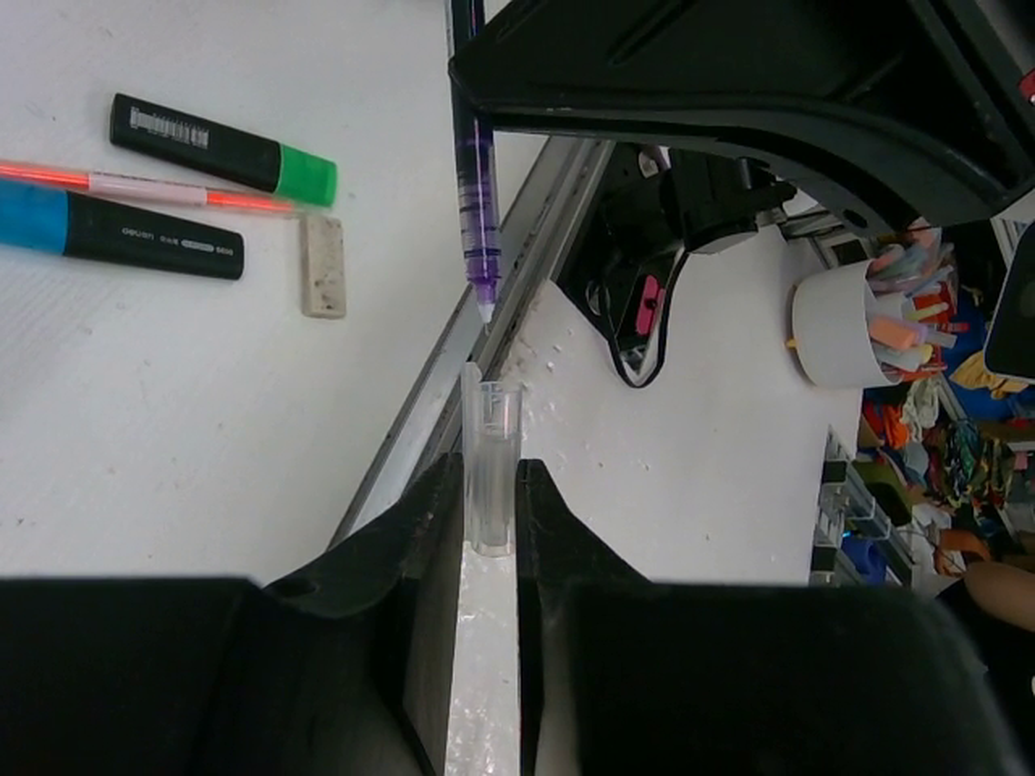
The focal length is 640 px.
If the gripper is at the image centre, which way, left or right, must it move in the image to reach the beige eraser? left
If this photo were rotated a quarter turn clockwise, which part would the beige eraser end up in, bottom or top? top
